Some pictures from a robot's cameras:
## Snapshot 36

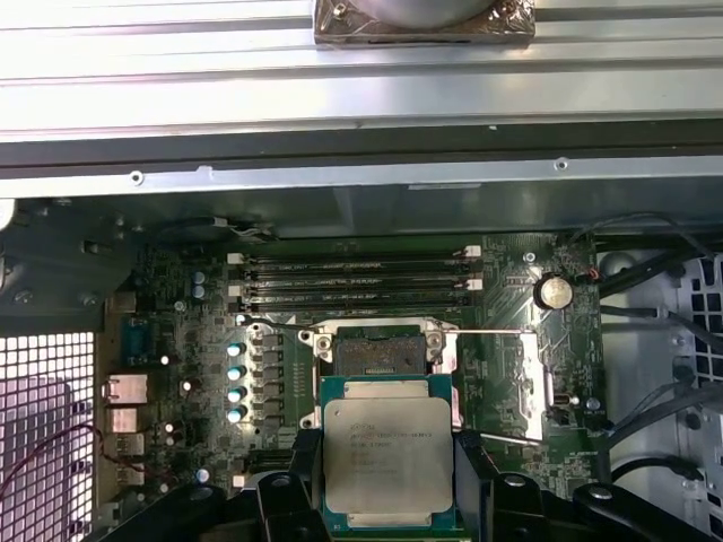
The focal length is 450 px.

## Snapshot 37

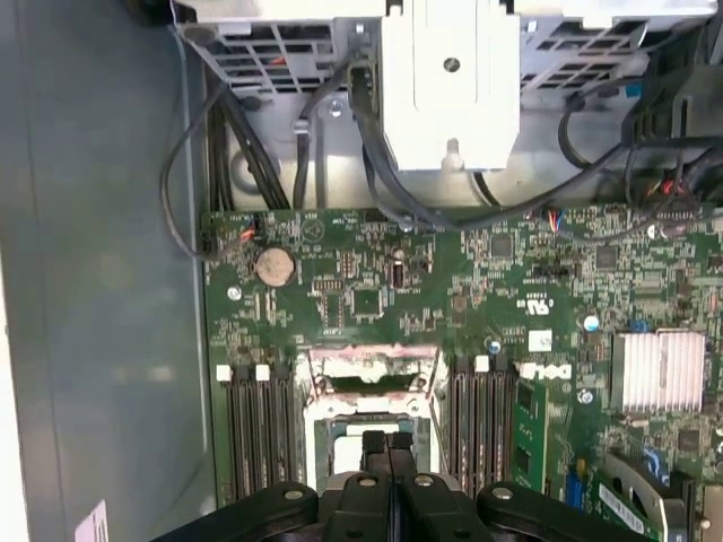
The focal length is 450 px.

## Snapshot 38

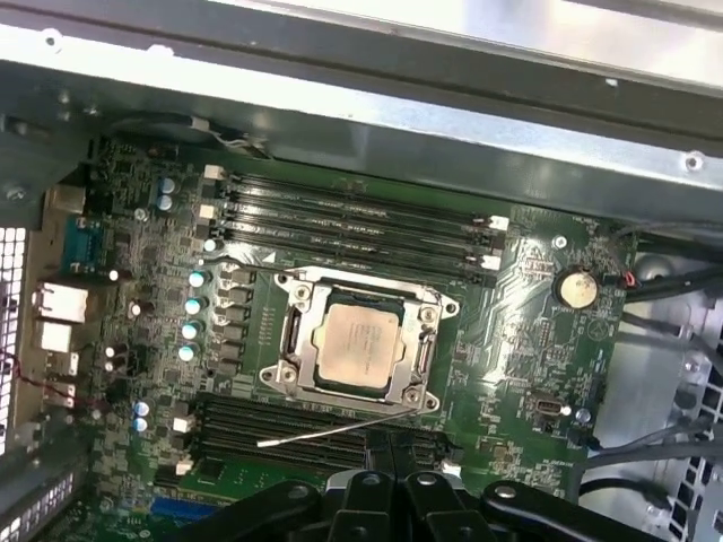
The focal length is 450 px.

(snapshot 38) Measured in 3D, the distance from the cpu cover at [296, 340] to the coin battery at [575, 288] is 15 centimetres.
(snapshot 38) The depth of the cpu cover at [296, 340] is 25 centimetres.
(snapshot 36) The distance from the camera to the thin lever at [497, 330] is 29 centimetres.
